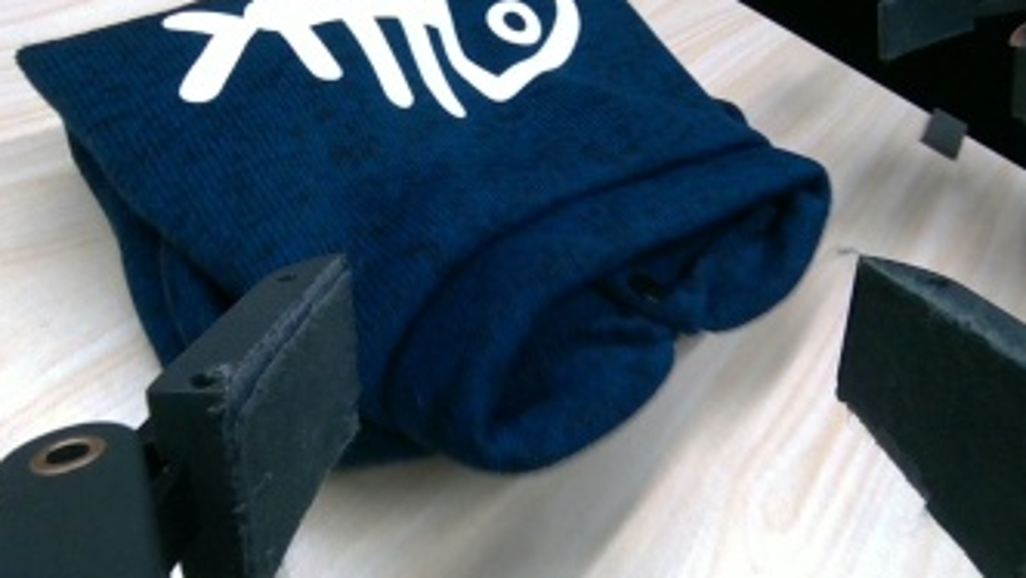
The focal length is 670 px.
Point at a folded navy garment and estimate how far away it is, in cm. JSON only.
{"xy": [458, 193], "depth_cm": 16.3}
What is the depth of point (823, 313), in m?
0.246
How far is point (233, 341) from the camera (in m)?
0.069
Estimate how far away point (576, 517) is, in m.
0.169
